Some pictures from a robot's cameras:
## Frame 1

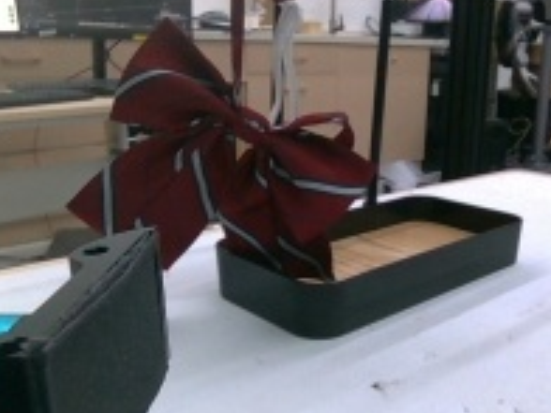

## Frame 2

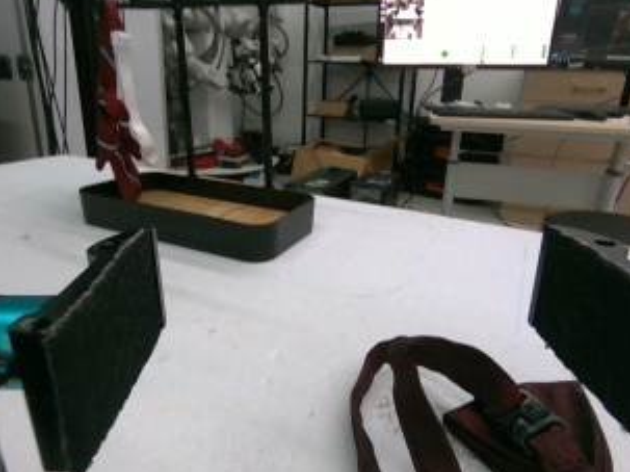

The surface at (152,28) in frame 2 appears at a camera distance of 243.8 centimetres.
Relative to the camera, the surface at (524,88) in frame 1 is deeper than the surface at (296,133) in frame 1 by 328.8 centimetres.
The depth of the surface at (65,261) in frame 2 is 32.1 centimetres.
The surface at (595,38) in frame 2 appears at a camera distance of 158.1 centimetres.
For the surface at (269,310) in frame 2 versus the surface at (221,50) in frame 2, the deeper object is the surface at (221,50) in frame 2.
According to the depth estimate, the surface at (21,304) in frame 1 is 35.5 centimetres from the camera.
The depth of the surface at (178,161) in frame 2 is 294.4 centimetres.
